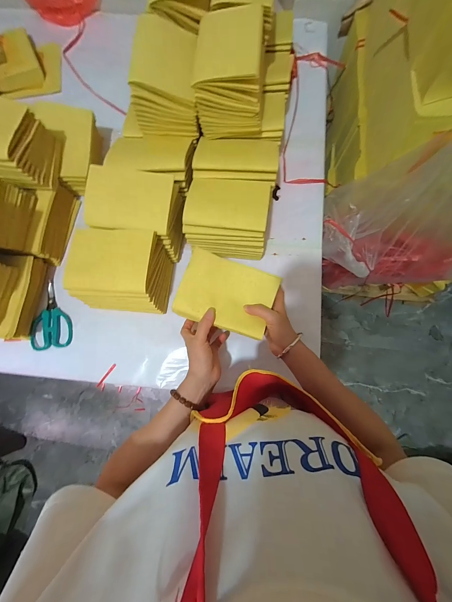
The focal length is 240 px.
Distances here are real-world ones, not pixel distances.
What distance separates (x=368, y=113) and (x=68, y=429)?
1.812 meters

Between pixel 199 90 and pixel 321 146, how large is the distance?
0.315 meters

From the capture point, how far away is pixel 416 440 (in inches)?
49.51

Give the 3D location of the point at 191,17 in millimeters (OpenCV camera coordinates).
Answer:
(-63, -526, 454)

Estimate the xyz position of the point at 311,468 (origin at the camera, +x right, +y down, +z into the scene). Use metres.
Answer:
(0.070, 0.137, 0.200)

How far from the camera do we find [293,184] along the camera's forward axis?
22.56 inches

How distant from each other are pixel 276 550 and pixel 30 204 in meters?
0.644

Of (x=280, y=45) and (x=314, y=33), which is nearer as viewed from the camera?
(x=280, y=45)

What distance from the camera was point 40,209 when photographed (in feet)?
1.665

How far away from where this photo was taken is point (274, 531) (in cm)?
16.5

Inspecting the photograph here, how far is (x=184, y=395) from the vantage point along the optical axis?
37.0 centimetres

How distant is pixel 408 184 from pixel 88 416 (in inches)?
65.20

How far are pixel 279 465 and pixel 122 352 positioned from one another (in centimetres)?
63.7

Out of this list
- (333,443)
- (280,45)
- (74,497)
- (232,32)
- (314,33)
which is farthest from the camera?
(314,33)

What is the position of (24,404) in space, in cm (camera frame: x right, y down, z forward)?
(-113.3, 58.6, 137.8)

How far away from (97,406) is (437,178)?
1644mm

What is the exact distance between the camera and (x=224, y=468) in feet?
0.687

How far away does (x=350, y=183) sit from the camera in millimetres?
552

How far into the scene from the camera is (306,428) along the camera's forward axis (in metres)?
0.232

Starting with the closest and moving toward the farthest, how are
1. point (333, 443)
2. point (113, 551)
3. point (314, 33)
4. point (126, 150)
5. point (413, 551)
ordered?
point (413, 551) < point (113, 551) < point (333, 443) < point (126, 150) < point (314, 33)

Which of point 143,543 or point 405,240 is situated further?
point 405,240

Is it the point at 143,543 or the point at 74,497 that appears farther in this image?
the point at 74,497

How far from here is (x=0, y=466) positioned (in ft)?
4.160
